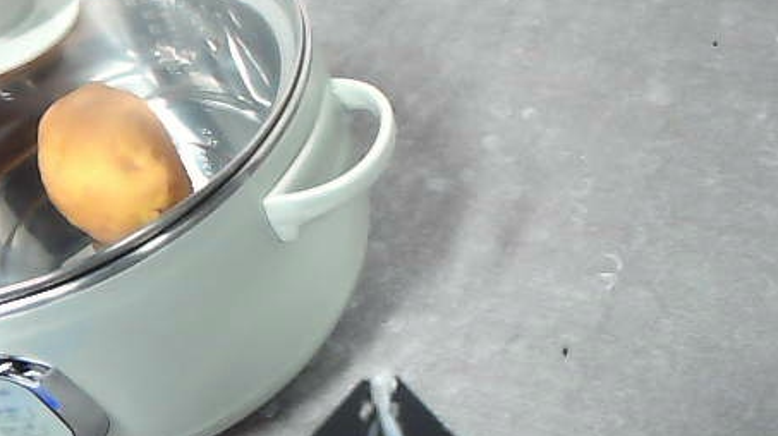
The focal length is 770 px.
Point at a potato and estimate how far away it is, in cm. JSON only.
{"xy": [114, 174], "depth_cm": 34.5}
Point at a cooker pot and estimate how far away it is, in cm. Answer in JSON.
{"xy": [7, 342], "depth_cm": 26.4}
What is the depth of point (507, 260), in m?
0.400
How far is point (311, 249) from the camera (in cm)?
32.3
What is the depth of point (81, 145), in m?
0.346
